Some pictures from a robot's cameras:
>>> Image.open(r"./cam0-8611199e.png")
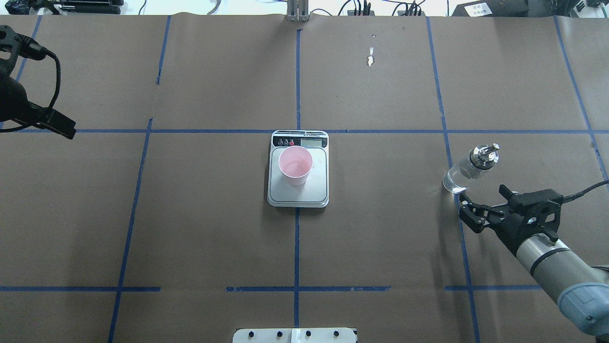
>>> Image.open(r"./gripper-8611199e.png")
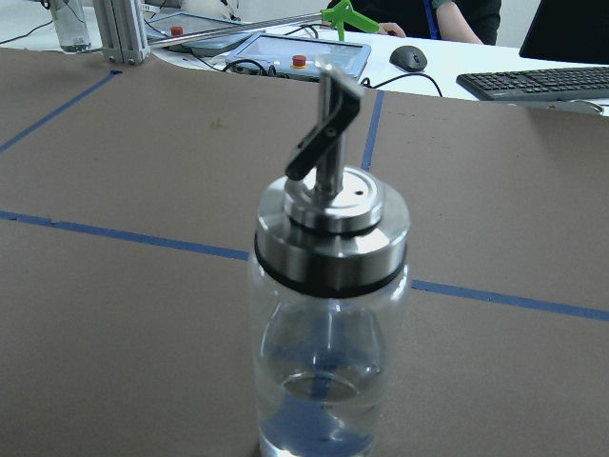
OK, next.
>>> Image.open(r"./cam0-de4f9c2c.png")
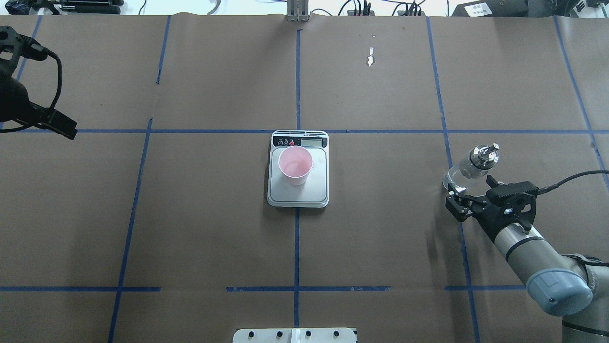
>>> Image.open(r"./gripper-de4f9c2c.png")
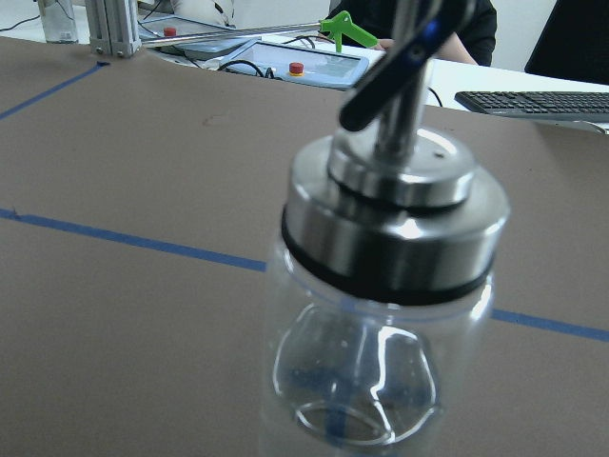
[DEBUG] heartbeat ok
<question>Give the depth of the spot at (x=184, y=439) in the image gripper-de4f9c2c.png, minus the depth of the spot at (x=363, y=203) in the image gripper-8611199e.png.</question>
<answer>7.8 centimetres</answer>
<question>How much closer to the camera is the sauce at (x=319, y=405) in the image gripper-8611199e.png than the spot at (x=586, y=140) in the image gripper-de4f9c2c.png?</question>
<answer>41.4 centimetres</answer>
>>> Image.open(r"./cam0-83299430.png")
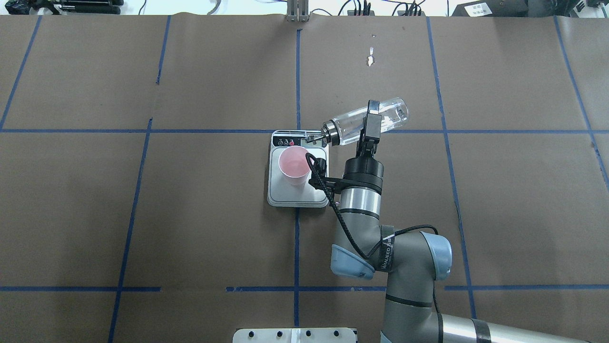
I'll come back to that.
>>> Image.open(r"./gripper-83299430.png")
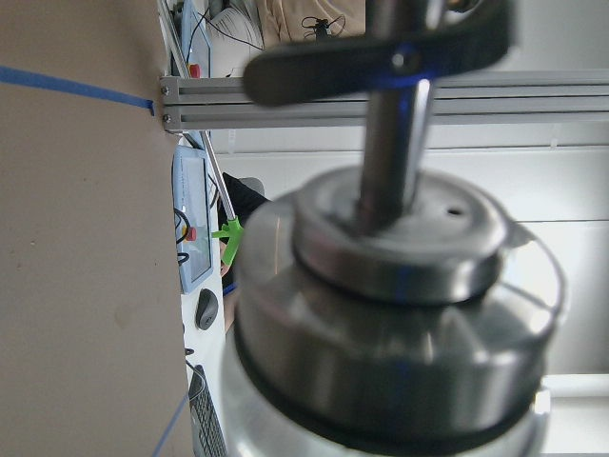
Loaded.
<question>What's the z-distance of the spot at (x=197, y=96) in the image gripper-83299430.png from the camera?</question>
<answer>Approximately 53.4 centimetres</answer>
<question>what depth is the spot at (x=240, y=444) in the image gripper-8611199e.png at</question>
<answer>Approximately 24.8 centimetres</answer>
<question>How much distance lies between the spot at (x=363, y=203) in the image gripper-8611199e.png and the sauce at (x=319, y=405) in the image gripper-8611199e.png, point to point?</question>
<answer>Approximately 8.2 centimetres</answer>
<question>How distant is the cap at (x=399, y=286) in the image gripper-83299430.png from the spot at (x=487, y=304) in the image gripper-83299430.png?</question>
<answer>Approximately 3.2 centimetres</answer>
